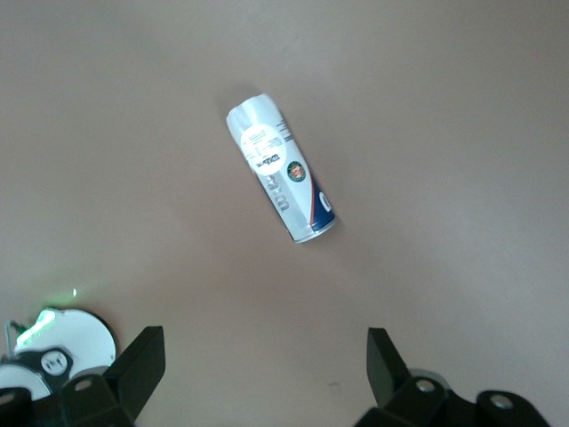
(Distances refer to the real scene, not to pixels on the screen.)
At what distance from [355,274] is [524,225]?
27.0 centimetres

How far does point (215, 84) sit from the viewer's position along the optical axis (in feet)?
1.73

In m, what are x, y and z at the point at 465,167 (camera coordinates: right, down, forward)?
(0.267, -0.074, 0.514)

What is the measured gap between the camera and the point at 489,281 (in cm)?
55.5

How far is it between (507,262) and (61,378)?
2.441ft

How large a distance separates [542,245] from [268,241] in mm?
431

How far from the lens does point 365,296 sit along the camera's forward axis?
0.59m

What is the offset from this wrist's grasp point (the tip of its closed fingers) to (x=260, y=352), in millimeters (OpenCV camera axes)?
(-39, 191, 480)

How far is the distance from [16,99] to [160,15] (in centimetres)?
29.0

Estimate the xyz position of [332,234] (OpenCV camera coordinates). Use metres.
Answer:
(0.073, 0.028, 0.568)

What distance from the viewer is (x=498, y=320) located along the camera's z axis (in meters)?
0.57

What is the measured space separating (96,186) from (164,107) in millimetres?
190

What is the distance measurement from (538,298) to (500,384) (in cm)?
17.3

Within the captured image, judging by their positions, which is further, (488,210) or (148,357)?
(488,210)

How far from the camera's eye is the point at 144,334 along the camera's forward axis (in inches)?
5.50

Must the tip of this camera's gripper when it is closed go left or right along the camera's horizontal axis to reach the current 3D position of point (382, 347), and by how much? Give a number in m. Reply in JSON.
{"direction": "right", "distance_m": 0.046}

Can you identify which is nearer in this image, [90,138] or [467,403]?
[467,403]

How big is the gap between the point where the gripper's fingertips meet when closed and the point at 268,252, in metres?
0.43

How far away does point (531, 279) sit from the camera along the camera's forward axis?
545mm

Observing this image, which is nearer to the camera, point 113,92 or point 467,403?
point 467,403

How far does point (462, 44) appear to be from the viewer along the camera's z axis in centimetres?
47.2

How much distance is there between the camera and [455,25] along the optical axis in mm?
467

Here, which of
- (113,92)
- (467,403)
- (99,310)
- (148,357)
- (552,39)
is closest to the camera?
(467,403)

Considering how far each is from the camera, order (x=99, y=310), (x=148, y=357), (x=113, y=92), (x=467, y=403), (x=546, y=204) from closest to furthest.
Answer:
(x=467, y=403), (x=148, y=357), (x=546, y=204), (x=113, y=92), (x=99, y=310)

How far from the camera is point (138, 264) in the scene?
2.054 ft

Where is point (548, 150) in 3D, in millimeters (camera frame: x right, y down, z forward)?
(378, -96, 494)

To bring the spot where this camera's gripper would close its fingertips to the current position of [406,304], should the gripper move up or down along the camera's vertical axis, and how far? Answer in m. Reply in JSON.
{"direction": "down", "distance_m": 0.086}
